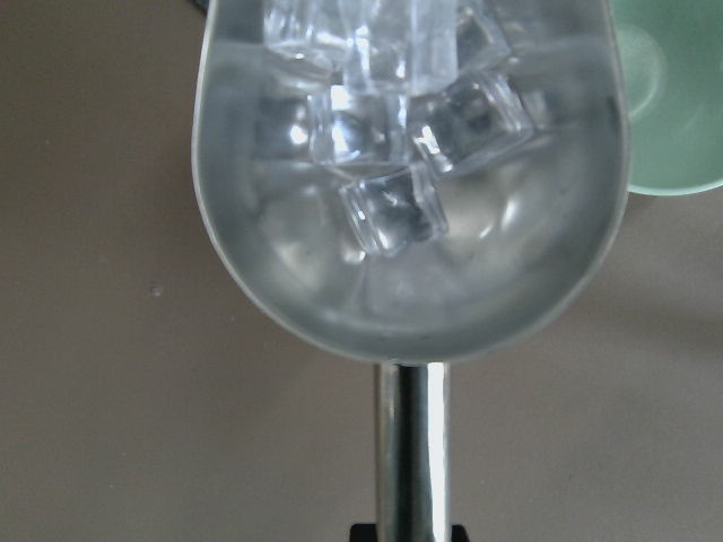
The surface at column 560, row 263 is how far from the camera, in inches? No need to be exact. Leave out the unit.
7
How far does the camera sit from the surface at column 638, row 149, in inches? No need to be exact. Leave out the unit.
10
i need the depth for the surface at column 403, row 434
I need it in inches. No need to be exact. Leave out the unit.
4
